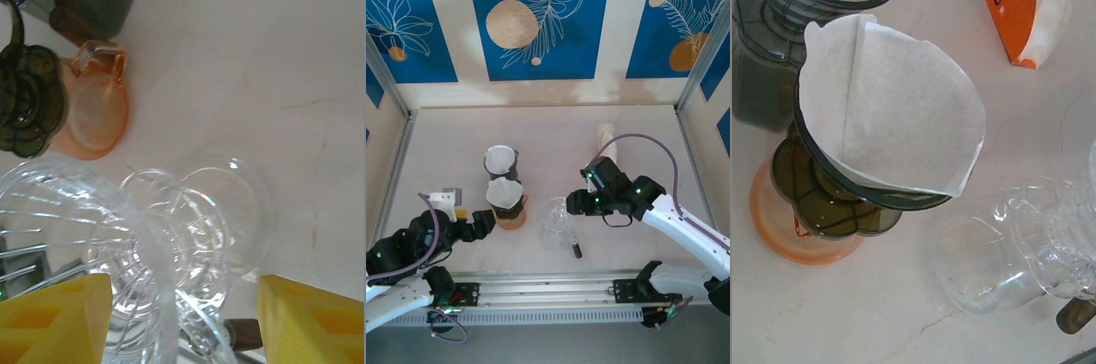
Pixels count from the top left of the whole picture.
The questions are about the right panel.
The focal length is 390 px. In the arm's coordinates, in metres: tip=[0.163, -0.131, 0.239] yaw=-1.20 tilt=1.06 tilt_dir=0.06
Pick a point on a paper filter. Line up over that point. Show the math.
Paper filter: at (892, 111)
Where the gripper would land: (750, 335)
Offset right in the picture ≈ 0.041 m
Offset up in the picture ≈ 0.116 m
Picture right, in the arm's axes = (cos(yaw), sin(yaw)) = (cos(-1.20), sin(-1.20)) = (0.362, -0.932)
Picture up, in the arm's axes = (-sin(yaw), cos(yaw)) = (0.932, 0.362)
Move = offset right * picture right + offset up * picture up = 0.041 * (0.362, -0.932) + 0.116 * (0.932, 0.362) = (0.123, 0.004) m
Target = tip + move = (0.163, -0.131) + (0.123, 0.004) = (0.286, -0.127) m
Length of the move = sqrt(0.123^2 + 0.004^2) = 0.123 m
Lined up before the move (within 0.02 m)? 0.123 >= 0.02, so no
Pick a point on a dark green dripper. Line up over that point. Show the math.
Dark green dripper: at (832, 196)
Where the gripper would land: (750, 335)
Offset right in the picture ≈ 0.022 m
Offset up in the picture ≈ 0.074 m
Picture right, in the arm's axes = (cos(yaw), sin(yaw)) = (cos(-1.20), sin(-1.20)) = (0.362, -0.932)
Picture up, in the arm's axes = (-sin(yaw), cos(yaw)) = (0.932, 0.362)
Move = offset right * picture right + offset up * picture up = 0.022 * (0.362, -0.932) + 0.074 * (0.932, 0.362) = (0.077, 0.006) m
Target = tip + move = (0.163, -0.131) + (0.077, 0.006) = (0.240, -0.125) m
Length of the move = sqrt(0.077^2 + 0.006^2) = 0.077 m
Lined up before the move (within 0.02 m)? 0.077 >= 0.02, so no
